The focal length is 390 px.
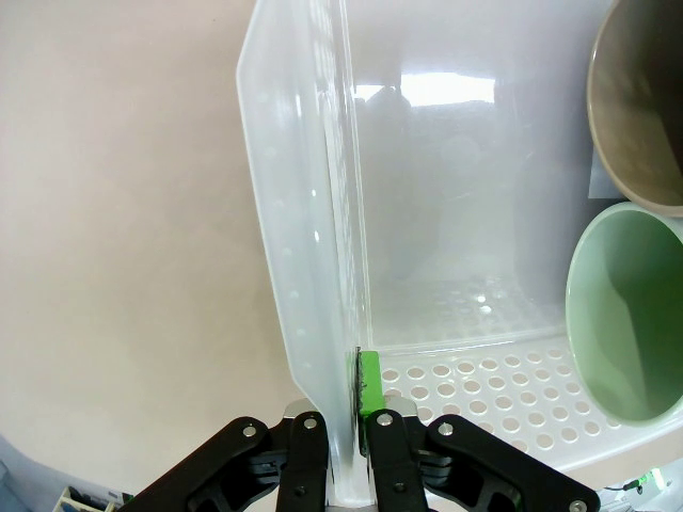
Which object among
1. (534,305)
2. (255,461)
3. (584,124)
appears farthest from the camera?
(534,305)

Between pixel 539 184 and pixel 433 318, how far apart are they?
0.091 meters

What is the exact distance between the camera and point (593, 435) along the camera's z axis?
5.47 inches

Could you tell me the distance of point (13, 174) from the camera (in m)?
0.159

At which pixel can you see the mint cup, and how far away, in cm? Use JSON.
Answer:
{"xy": [624, 309], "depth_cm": 16.5}

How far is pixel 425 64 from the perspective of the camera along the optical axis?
15.6 cm

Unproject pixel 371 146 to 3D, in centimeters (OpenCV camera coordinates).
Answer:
(1.4, -5.3, 17.4)

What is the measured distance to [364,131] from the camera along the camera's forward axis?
0.559ft

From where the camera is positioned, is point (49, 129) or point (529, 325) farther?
point (529, 325)

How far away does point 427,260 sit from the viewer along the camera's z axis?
198 millimetres

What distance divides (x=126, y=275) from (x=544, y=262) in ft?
0.742

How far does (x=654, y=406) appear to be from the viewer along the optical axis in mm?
122

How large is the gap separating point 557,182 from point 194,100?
0.179 meters

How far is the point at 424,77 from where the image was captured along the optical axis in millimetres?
158

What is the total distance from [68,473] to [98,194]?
0.351 metres

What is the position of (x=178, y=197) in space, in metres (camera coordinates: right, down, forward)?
(-0.074, -0.029, 0.163)

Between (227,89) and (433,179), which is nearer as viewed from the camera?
(227,89)

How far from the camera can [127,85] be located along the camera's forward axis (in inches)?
5.52
